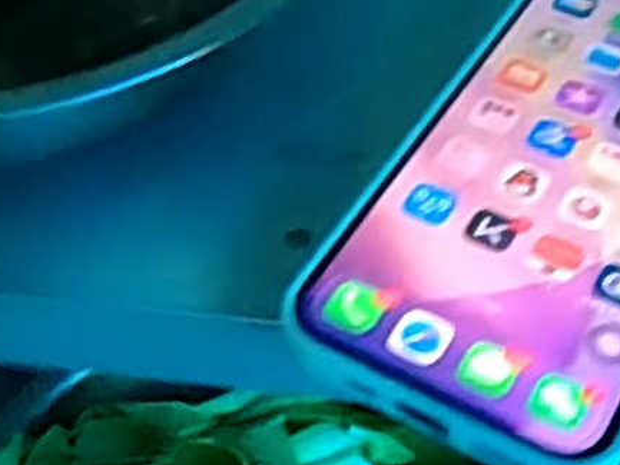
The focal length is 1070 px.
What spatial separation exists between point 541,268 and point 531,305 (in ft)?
0.03

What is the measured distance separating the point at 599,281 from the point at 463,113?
0.182ft

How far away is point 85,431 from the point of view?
0.50 m

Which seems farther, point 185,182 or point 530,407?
point 185,182

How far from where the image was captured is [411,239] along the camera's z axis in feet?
0.74

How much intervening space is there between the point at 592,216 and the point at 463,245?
0.098 feet

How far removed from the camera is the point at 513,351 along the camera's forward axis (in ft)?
0.68

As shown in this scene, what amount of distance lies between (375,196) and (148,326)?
70 millimetres

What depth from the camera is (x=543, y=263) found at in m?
0.22

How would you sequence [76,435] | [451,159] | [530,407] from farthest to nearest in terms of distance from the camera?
[76,435], [451,159], [530,407]

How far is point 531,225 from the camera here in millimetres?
229

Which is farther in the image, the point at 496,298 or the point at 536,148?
the point at 536,148

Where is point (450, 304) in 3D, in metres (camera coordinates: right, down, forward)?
(0.028, 0.015, 0.215)

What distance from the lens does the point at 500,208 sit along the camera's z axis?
232mm

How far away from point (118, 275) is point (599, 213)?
114mm

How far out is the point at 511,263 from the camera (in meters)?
0.22

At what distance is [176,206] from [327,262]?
0.169 feet

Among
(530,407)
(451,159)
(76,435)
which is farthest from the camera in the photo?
(76,435)

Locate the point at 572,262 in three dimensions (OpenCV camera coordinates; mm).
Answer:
(55, 6, 222)

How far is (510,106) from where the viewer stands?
253 mm

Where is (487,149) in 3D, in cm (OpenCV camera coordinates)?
(4.1, -1.9, 24.4)

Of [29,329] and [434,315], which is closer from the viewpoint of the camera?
[434,315]

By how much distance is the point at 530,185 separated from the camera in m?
0.24
